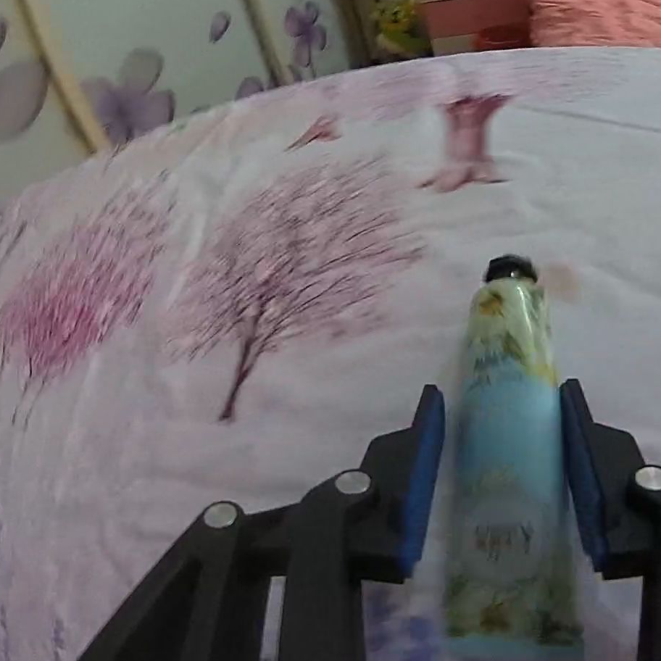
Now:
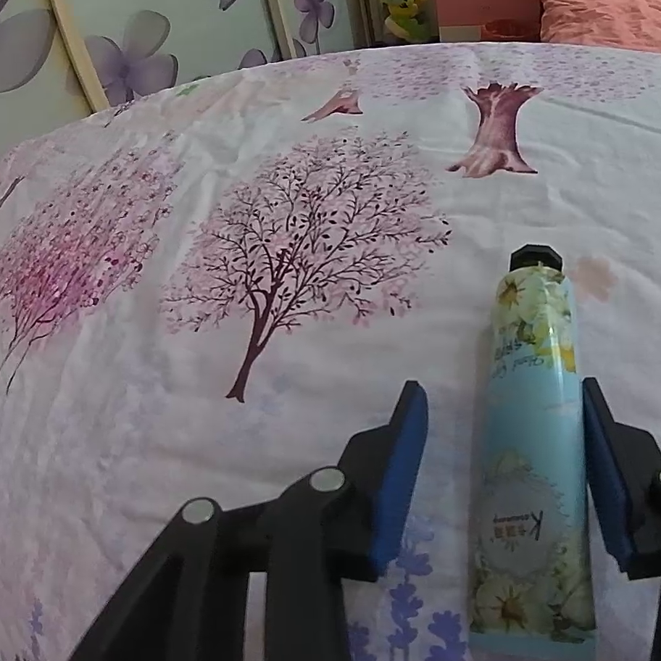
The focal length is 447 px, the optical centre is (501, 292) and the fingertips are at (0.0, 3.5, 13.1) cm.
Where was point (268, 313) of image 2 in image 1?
[253, 339]
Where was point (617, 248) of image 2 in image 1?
[588, 250]
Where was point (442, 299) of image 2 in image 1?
[414, 315]
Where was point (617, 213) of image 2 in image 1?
[589, 214]
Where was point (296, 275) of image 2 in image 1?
[278, 302]
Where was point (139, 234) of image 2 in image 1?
[138, 271]
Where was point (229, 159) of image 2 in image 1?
[218, 193]
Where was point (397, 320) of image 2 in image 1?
[372, 338]
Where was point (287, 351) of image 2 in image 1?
[272, 374]
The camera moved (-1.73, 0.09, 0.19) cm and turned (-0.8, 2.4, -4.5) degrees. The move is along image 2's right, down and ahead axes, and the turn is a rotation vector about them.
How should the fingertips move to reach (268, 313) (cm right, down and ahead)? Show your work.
Same point in image 1: (253, 339)
Lens distortion: too large to triangulate
Depth by eye: about 14.6 cm
Right of the camera: about -8.4 cm
Down from the camera: about 0.8 cm
From the fingertips = (right, down, depth) - fingertips = (-8.4, 0.8, 14.6) - (0.0, 3.5, 13.1) = (-8.4, -2.7, 1.5) cm
Between the fingers? no
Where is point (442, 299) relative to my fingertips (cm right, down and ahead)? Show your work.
Same point in image 1: (414, 315)
Lens distortion: small
With the camera's turn undone = (414, 315) rotated by (0.8, -2.4, 4.5) degrees = (393, 301)
Parallax in x = 393 - 442 = -49 px
Pixels from centre = 393 - 501 = -108 px
Depth = (focal length * move right - pixels from centre * move ahead) / parallax = (447 * (-1.73) - (-108) * 0.19) / (-49) = (-773.31 - (-20.52)) / (-49) = -752.79 / (-49) = 15.4 cm
Right of the camera = (x - centre x) * depth / focal length = (442 - 501) * 15.4 / 447 = -2.0 cm
Down from the camera = (y - centre y) * depth / focal length = (299 - 292) * 15.4 / 447 = 0.2 cm
From the fingertips = (right, down, depth) - fingertips = (-2.0, 0.2, 15.4) - (0.0, 3.5, 13.1) = (-2.0, -3.3, 2.3) cm
Between the fingers? no
